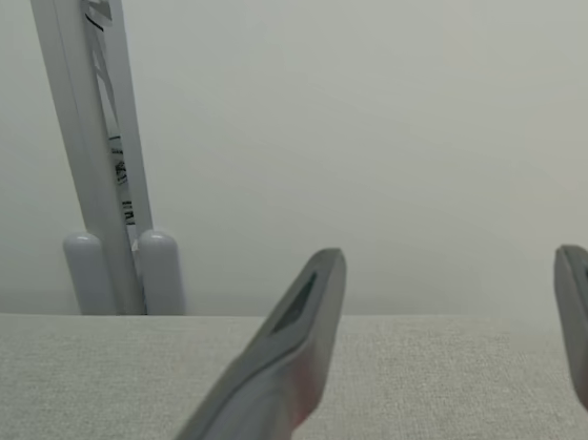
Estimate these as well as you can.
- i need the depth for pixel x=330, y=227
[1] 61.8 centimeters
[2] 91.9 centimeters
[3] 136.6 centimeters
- [1]
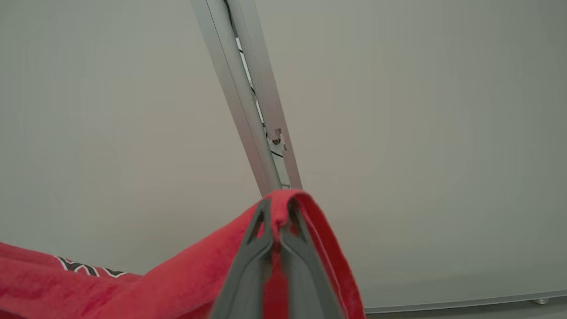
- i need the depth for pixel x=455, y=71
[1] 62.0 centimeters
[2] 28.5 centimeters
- [2]
